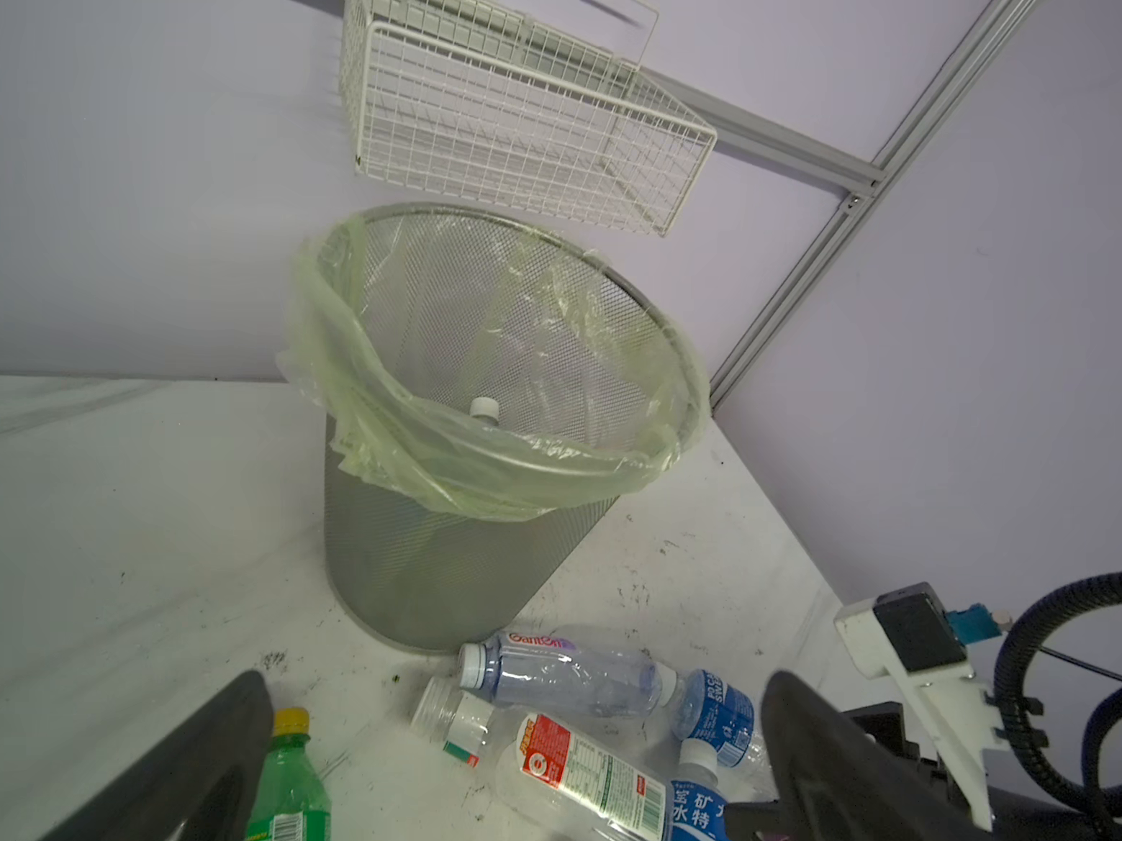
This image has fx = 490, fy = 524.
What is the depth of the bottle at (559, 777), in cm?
36.0
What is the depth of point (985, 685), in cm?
22.8
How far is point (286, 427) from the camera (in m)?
0.546
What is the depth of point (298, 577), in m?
0.444
